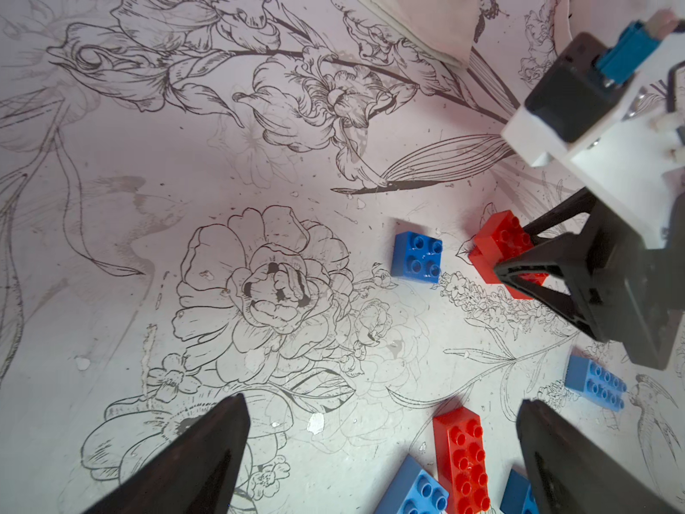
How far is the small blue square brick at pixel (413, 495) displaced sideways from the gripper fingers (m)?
right 0.020 m
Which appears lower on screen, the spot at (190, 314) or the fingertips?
the fingertips
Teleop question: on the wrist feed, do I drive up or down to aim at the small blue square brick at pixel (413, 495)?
down
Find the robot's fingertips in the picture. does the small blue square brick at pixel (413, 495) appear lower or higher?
lower
